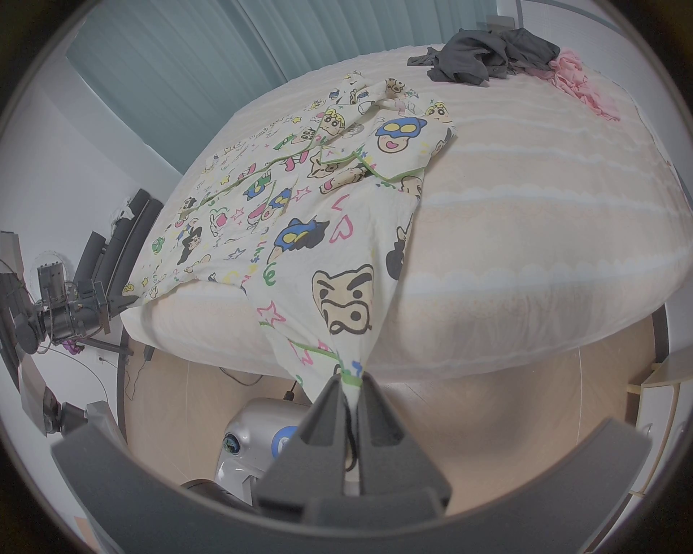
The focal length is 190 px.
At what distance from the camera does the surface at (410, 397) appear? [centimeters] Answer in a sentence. The depth is 42.4 cm.
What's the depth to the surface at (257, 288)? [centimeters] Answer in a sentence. The camera is 13.7 cm from the surface at (257, 288).
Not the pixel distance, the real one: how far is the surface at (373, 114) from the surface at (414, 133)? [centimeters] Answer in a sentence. The distance is about 13.9 cm.
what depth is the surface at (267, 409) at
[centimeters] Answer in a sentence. I'd say 32.5 cm.
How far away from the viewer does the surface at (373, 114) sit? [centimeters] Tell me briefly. 22.9 cm or so.
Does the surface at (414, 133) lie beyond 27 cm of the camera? nope
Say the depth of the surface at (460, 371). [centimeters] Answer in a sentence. It's about 13.6 cm away.
